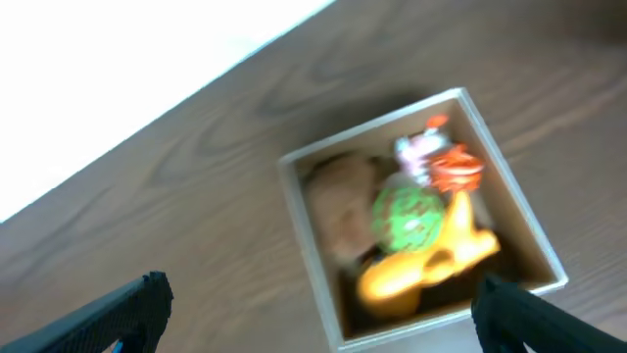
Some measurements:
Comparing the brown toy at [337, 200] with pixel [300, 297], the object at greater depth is pixel [300, 297].
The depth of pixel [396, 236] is 0.283 meters.
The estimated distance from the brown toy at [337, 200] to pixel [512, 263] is 0.192 meters.
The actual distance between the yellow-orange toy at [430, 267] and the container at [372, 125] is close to 0.146 meters.
